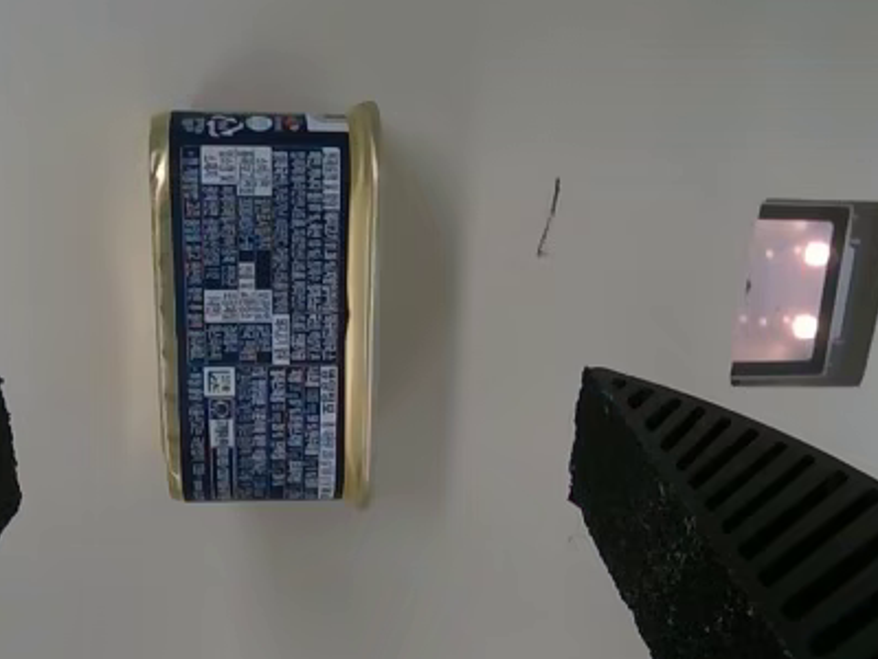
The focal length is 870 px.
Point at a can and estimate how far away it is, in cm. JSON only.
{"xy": [264, 200], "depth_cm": 19.0}
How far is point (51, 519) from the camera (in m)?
0.266
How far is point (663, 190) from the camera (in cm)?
26.5
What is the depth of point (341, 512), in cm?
28.1
